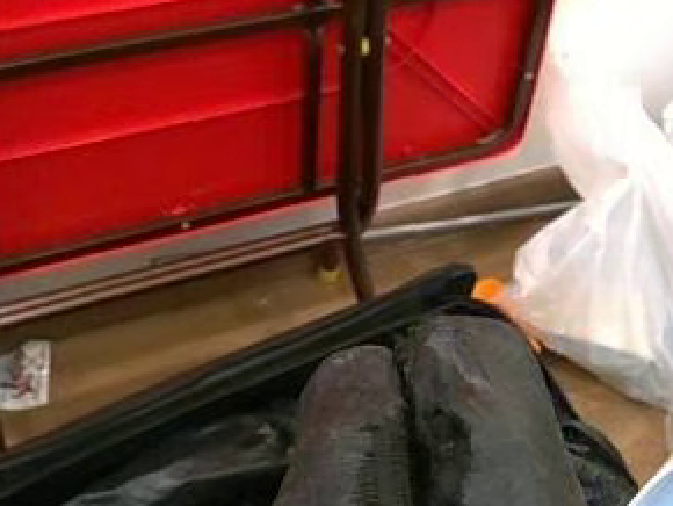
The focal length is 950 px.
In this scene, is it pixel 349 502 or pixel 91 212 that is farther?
pixel 91 212

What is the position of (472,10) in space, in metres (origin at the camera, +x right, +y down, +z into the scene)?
(0.132, -0.236, 0.906)

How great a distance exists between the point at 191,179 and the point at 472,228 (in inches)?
17.08

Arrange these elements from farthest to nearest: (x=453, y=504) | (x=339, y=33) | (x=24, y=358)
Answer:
(x=24, y=358)
(x=339, y=33)
(x=453, y=504)

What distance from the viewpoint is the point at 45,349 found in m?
1.088

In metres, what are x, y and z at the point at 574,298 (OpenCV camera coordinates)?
(0.258, 0.049, 1.023)

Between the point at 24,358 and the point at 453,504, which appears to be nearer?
the point at 453,504

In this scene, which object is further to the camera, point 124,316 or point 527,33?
point 124,316

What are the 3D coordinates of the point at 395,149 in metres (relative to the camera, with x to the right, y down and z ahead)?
(0.062, -0.109, 0.988)

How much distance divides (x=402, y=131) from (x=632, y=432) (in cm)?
41.0

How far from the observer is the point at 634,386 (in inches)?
40.64

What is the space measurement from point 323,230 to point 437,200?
25.8 centimetres

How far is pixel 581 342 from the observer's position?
1.029 meters

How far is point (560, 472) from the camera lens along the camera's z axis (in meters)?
0.074

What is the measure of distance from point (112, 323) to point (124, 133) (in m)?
0.346

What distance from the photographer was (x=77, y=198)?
86.4 cm

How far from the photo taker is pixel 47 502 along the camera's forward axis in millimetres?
630

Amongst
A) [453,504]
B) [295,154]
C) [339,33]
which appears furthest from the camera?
[295,154]

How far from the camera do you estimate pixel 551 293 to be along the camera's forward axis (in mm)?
1026

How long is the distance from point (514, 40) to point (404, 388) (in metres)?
0.912

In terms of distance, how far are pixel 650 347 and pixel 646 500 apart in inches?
25.08

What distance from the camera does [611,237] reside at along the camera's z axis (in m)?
0.999

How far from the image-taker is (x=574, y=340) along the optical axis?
1.030 m
